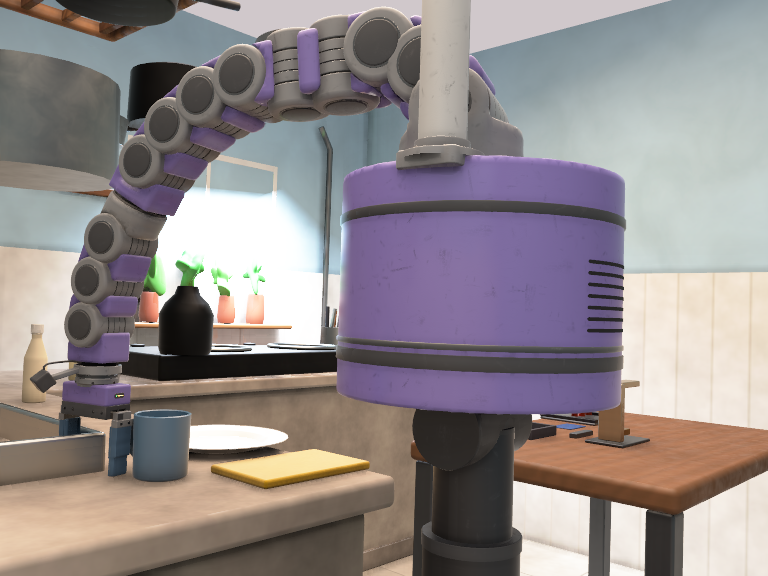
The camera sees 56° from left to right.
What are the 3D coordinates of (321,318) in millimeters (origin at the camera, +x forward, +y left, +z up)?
(4322, 373, -182)

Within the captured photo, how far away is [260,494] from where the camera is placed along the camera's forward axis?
3.326 feet

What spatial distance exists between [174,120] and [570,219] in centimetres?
58.4

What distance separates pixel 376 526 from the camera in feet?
10.54

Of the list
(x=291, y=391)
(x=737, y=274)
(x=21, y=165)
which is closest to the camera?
(x=21, y=165)

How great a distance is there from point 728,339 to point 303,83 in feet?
8.83

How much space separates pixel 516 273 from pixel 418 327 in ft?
0.37

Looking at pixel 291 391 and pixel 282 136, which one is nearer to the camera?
pixel 291 391

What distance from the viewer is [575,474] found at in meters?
1.46

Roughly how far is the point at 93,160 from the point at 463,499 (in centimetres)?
121.4

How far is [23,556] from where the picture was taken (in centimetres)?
74.1

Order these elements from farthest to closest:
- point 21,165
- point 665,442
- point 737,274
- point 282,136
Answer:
point 282,136 > point 737,274 > point 665,442 > point 21,165

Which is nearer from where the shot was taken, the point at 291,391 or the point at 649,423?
the point at 649,423

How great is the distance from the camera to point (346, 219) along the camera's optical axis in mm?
836

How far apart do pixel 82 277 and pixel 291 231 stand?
312.0cm

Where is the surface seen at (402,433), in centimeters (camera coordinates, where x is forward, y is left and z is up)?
(334.0, -8.5, -67.2)

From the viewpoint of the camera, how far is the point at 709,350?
3.12m

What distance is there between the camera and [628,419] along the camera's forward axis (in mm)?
2241

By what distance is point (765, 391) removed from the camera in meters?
2.97

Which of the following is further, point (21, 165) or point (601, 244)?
point (21, 165)

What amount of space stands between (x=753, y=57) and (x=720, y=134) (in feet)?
1.11

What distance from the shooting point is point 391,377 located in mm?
755

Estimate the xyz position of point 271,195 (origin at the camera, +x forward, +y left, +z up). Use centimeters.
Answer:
(407.6, 63.4, 52.1)
